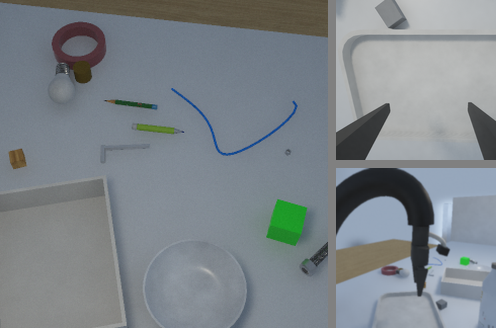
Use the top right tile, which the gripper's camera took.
The image puts the point at (440, 137) at a depth of 259 millimetres.
Relative to the camera, the block at (390, 13) sits at a depth of 201 millimetres.
In this photo, of the point at (338, 113) and the point at (485, 35), the more distant one is the point at (338, 113).
The distance from the camera to the point at (489, 133) is 68 millimetres.
The block at (390, 13) and the point at (338, 85) sit about 182 millimetres from each other.
The real-world distance between the point at (460, 65) and the point at (369, 75) is approximately 173 millimetres.
As the crow flies, the point at (440, 137) to the point at (338, 113) is 228 millimetres.
The z-distance from the camera to the point at (369, 75) is 265 millimetres.
